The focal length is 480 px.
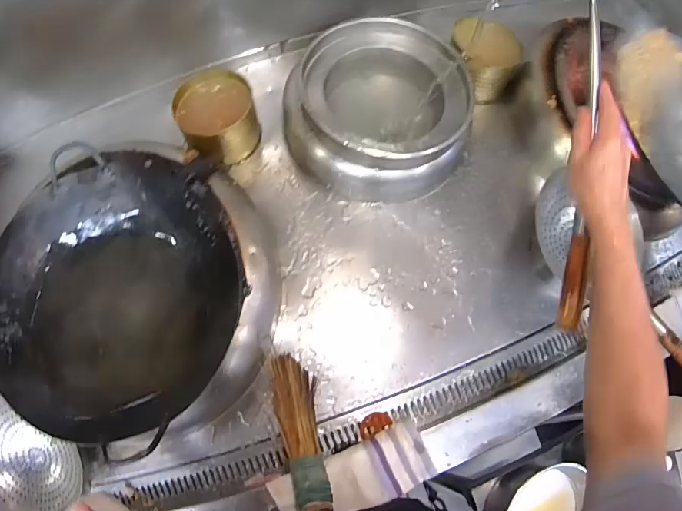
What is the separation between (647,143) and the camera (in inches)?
29.76

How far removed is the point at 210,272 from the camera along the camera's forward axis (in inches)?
27.36

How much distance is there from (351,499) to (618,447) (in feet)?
1.447

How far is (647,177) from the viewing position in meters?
0.676

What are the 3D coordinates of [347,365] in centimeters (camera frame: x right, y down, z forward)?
(1.3, 18.8, 80.1)

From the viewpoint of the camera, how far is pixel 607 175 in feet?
1.382

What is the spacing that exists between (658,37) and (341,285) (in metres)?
0.833

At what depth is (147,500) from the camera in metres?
0.694

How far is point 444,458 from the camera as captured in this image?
67.9 centimetres

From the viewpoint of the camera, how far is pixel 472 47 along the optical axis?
89.8cm

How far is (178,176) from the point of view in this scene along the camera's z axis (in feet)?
2.403

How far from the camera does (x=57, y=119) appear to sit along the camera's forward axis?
0.858 m

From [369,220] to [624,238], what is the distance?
52.7cm

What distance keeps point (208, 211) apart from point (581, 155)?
52.5 cm

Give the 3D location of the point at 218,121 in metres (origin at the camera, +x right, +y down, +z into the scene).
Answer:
(-0.214, -0.238, 0.795)

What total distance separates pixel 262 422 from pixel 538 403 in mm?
475

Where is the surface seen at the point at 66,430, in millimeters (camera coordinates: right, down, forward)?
(-387, 255, 562)

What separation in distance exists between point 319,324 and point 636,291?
538 millimetres
